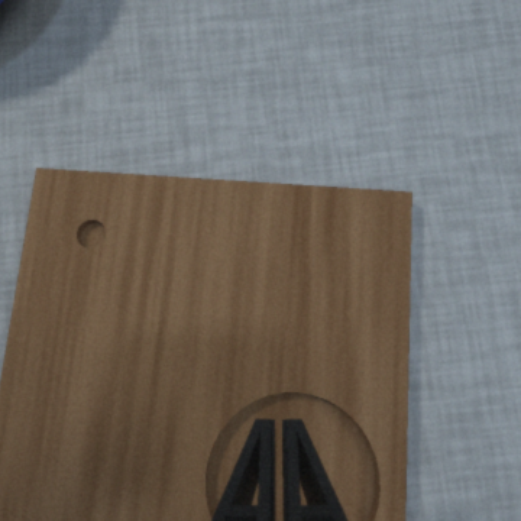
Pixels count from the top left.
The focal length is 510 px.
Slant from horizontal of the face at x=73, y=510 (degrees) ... 0°
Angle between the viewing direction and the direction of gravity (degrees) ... 11°
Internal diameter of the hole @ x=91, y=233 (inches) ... 0.4 inches
